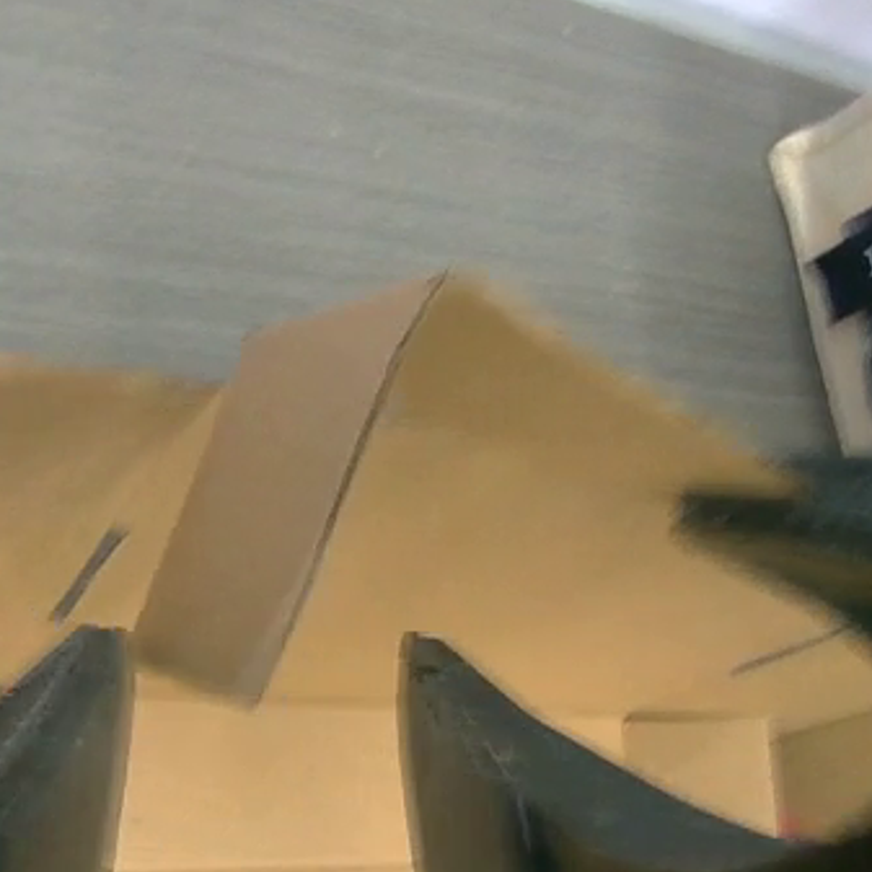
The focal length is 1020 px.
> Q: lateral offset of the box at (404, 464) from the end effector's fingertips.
2.7 centimeters right to line up with the box at (404, 464).
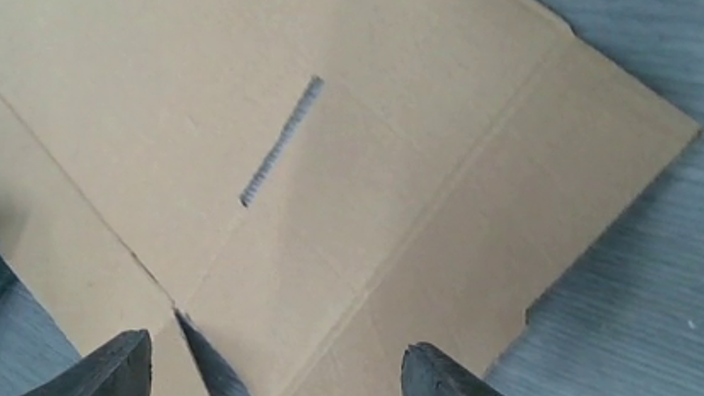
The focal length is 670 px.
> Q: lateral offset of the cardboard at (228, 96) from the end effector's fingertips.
2.1 centimeters left to line up with the cardboard at (228, 96).
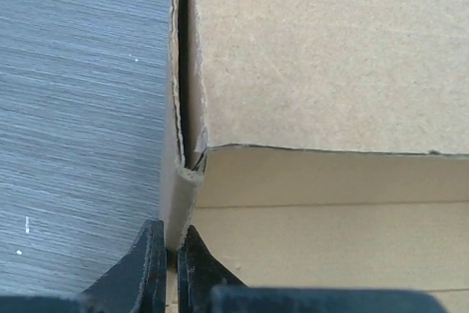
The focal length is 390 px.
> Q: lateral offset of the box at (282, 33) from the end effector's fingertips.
4.1 centimeters right to line up with the box at (282, 33).
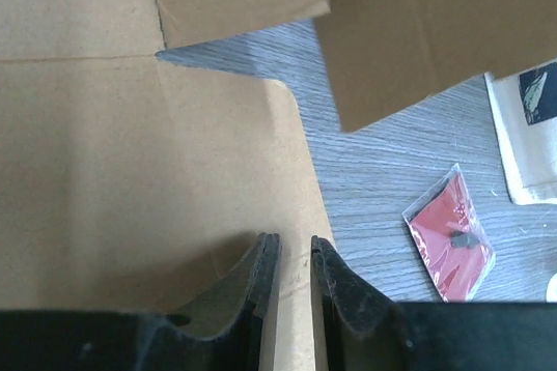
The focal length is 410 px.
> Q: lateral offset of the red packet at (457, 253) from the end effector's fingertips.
9.3 centimeters right to line up with the red packet at (457, 253).
